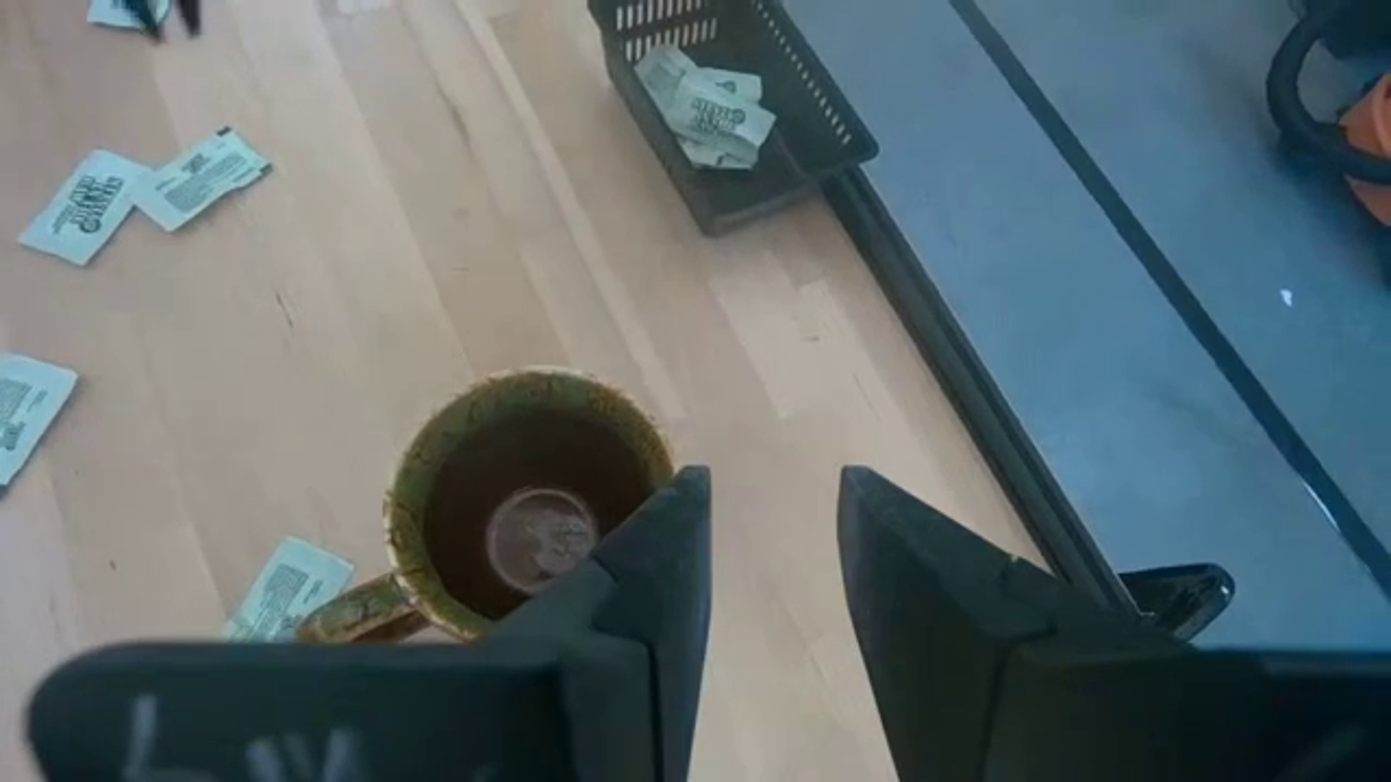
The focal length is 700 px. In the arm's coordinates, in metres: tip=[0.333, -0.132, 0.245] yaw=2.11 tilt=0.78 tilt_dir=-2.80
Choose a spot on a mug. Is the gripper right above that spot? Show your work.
Mug: at (529, 511)
Where the gripper would land: (613, 622)
Gap right in the image ≈ -0.045 m
Gap up in the image ≈ 0.050 m
Image right, in the arm's axes = (cos(yaw), sin(yaw)) = (cos(2.11), sin(2.11)) = (-0.513, 0.858)
Image up, in the arm's axes = (-sin(yaw), cos(yaw)) = (-0.858, -0.513)
Move = gap right × image right + gap up × image up = -0.045 × (-0.513, 0.858) + 0.050 × (-0.858, -0.513) = (-0.020, -0.064) m
Target = tip + move = (0.333, -0.132) + (-0.020, -0.064) = (0.313, -0.196) m
Length of the move = √((-0.020)² + (-0.064)²) = 0.067 m
Lined up (within 0.02 m)? 0.067 ≥ 0.02, so no
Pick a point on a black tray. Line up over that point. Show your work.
Black tray: at (748, 161)
Where the gripper would land: (613, 622)
Gap right in the image ≈ 0.068 m
Gap up in the image ≈ 0.270 m
Image right, in the arm's axes = (cos(yaw), sin(yaw)) = (cos(2.11), sin(2.11)) = (-0.513, 0.858)
Image up, in the arm's axes = (-sin(yaw), cos(yaw)) = (-0.858, -0.513)
Move = gap right × image right + gap up × image up = 0.068 × (-0.513, 0.858) + 0.270 × (-0.858, -0.513) = (-0.267, -0.080) m
Target = tip + move = (0.333, -0.132) + (-0.267, -0.080) = (0.066, -0.212) m
Length of the move = √((-0.267)² + (-0.080)²) = 0.279 m
Lined up already (within 0.02 m)? 0.279 ≥ 0.02, so no
